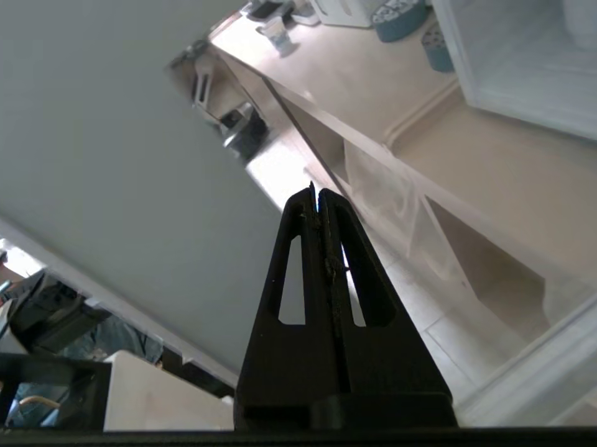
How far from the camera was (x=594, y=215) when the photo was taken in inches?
17.76

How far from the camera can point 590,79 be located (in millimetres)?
508

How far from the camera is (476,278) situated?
2.901 ft

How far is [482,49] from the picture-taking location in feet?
1.846

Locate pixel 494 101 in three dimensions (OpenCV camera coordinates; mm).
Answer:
(280, -175, 587)

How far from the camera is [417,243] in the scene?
1131mm

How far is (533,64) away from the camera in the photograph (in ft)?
1.923

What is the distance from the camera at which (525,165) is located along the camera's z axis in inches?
21.47

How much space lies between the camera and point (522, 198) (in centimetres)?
51.9

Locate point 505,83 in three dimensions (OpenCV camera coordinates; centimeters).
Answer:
(29.6, -20.2, 59.0)

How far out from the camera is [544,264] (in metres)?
0.456

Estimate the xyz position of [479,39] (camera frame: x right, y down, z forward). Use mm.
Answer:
(245, -250, 555)

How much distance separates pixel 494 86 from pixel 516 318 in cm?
55.9
